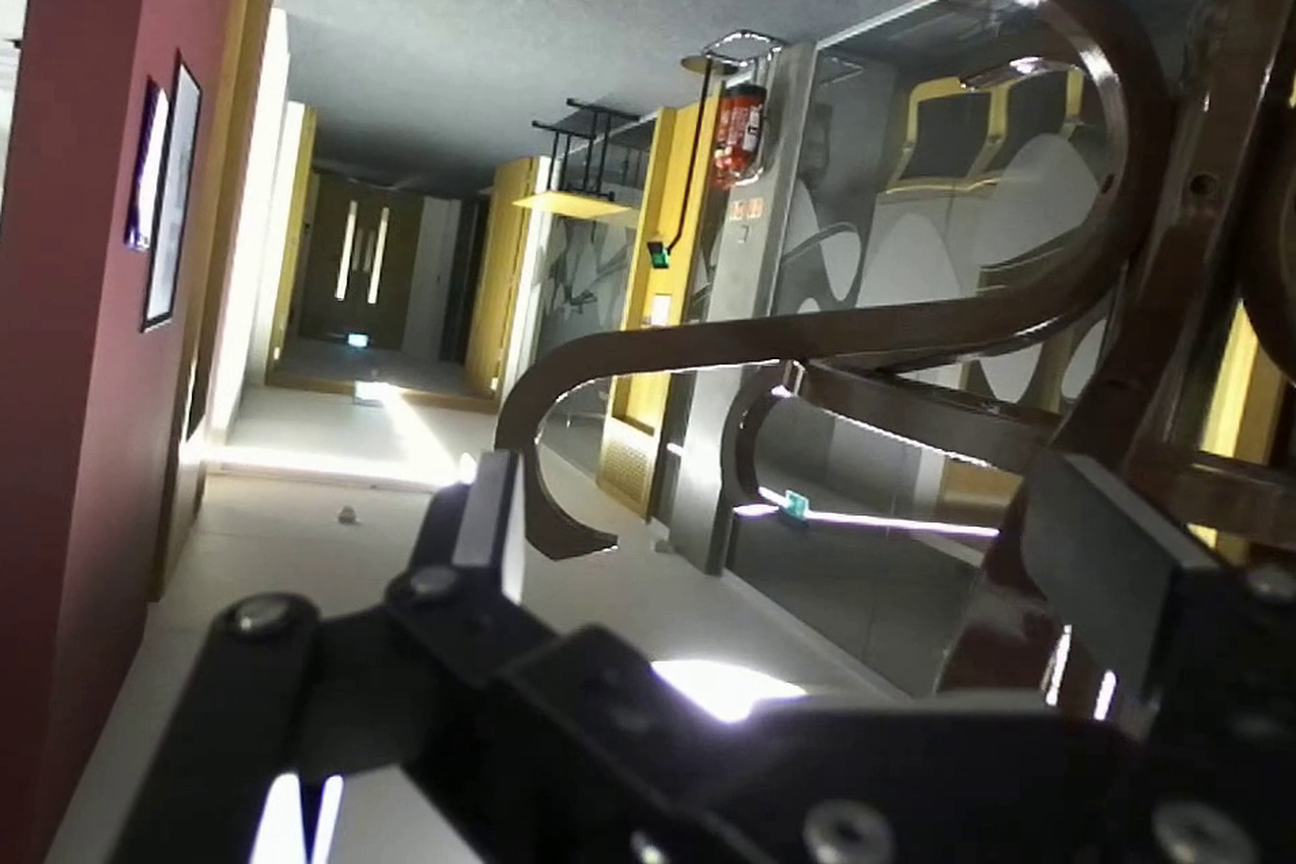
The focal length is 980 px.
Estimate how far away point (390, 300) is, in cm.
786.6
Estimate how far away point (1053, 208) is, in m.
3.862
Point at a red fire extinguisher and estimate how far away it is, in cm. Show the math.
Location: (743, 100)
Edge pixels: (732, 184), (745, 83)
Apparent size = sqrt((745 - 732)**2 + (184 - 83)**2) = 102 px
Real size ~ 59.3 cm
Depth = focal length * real size / apparent size = 980 * 59.3 / 102 = 569.7 cm
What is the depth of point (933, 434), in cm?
34.4
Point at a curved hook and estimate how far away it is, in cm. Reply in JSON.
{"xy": [917, 335], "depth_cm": 39.7}
